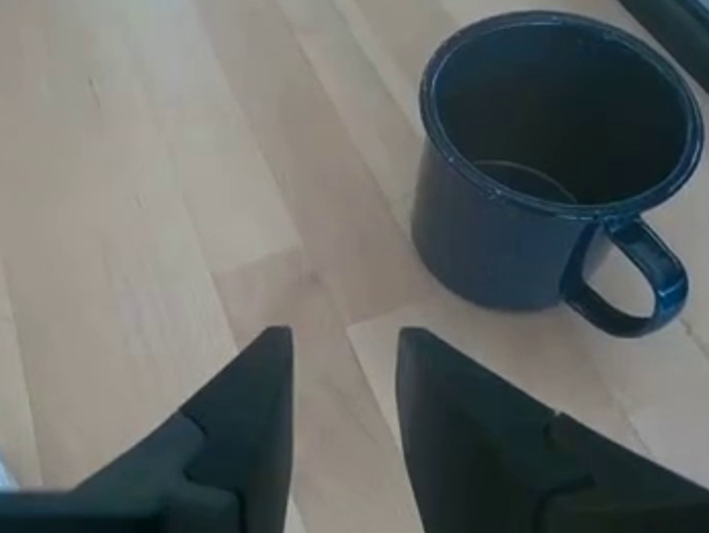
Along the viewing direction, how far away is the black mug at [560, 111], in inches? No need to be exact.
Around 12 in.

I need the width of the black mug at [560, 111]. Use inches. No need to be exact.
4 in or so.

